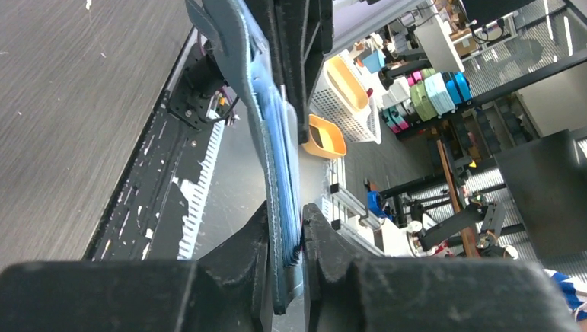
i need the depth for point (x=537, y=310)
In meters, please.
Answer:
0.031
Point (x=325, y=314) — depth (meters)?
Answer:
0.052
what depth is point (x=339, y=111) at
In meters, please.
Answer:
1.015
Am I right that point (x=549, y=152) is closer to the camera than point (x=346, y=59), or not?
Answer:
no
